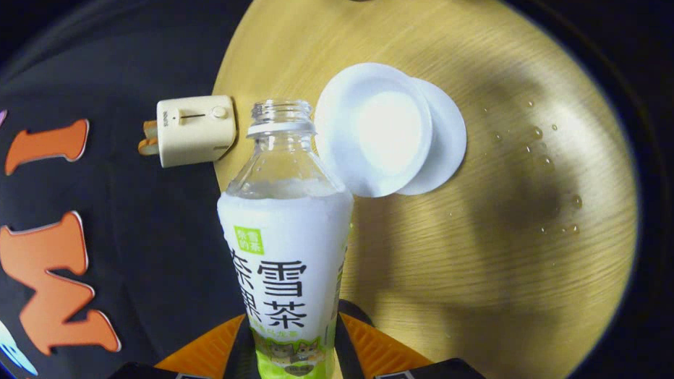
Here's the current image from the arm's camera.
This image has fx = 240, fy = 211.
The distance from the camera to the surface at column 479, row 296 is 127 mm.
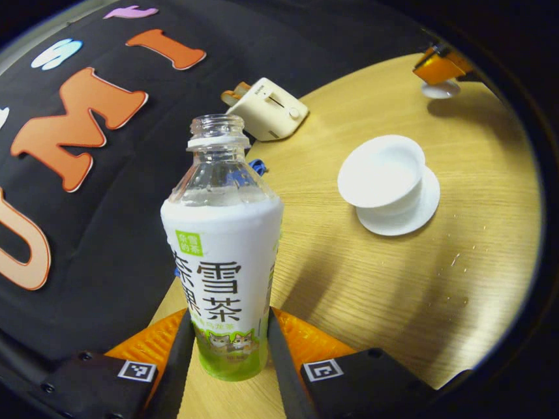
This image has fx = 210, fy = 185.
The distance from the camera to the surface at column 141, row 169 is 449 mm.
